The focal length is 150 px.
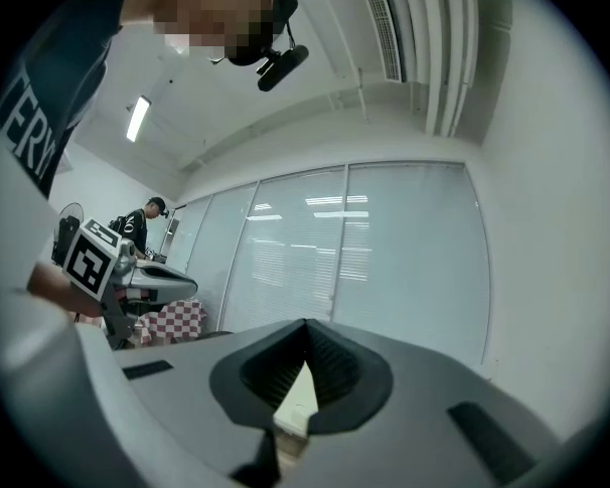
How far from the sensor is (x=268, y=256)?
51.19 inches

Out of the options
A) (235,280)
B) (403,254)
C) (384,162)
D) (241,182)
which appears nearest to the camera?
(403,254)

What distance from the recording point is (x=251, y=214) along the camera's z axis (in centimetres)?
155.4

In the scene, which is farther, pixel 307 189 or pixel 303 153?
pixel 303 153

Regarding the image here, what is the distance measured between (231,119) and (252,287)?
2340mm

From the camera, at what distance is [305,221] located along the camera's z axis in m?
1.255

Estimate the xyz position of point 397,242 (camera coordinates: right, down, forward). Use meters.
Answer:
(0.619, -0.005, 0.928)

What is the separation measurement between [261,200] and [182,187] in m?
2.996

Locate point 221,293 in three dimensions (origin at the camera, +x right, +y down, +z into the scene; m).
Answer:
(-0.839, 0.500, 1.396)

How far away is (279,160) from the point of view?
1.653 metres

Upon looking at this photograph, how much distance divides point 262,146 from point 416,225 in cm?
216.6

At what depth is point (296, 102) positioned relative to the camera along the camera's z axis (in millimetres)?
1448

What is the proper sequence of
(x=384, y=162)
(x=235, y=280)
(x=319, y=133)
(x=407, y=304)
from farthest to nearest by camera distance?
(x=319, y=133)
(x=235, y=280)
(x=384, y=162)
(x=407, y=304)

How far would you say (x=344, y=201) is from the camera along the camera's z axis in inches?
46.15

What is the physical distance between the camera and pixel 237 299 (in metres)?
1.303

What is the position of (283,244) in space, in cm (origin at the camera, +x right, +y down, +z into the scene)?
(-18.3, 0.0, 127.8)

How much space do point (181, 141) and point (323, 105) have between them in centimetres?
265.3

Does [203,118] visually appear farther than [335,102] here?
Yes

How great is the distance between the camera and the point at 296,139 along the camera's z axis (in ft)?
5.473

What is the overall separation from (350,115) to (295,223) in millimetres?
1528

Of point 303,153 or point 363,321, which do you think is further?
point 303,153

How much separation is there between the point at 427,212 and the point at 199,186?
11.027ft

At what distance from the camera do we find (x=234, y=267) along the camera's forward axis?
143.1 centimetres
